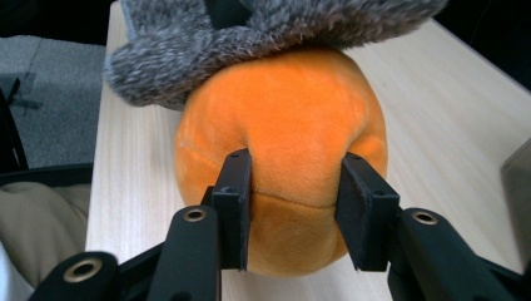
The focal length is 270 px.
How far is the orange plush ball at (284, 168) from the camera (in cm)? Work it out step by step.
Physical size ≈ 7.9 cm
Edge pixels: (257, 60), (311, 272)
Apparent size = √((311 - 257)² + (272 - 60)²) = 219 px
Distance = focal length · physical size / apparent size = 270 · 7.9 / 219 = 9.7 cm
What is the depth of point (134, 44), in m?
0.129
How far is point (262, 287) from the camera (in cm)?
18.1
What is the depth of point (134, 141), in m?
0.240
